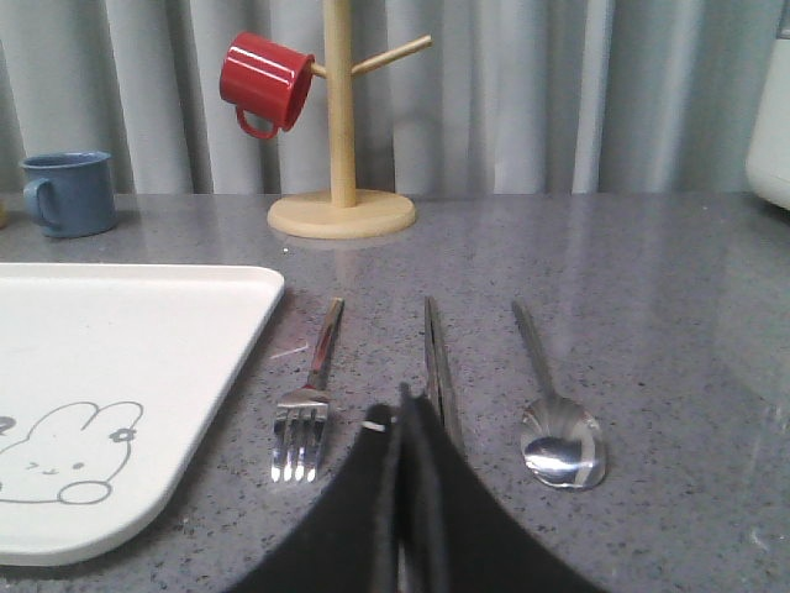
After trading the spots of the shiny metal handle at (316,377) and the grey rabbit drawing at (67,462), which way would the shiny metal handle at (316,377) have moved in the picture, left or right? left
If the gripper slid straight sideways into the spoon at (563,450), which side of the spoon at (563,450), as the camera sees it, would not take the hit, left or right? right
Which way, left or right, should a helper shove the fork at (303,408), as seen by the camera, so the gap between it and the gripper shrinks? right
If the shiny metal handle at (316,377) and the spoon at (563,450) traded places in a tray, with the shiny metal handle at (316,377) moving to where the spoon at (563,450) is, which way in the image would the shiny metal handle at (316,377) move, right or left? right
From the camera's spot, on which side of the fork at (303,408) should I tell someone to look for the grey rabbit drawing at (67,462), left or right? left
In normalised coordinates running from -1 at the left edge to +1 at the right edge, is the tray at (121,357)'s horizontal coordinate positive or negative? negative
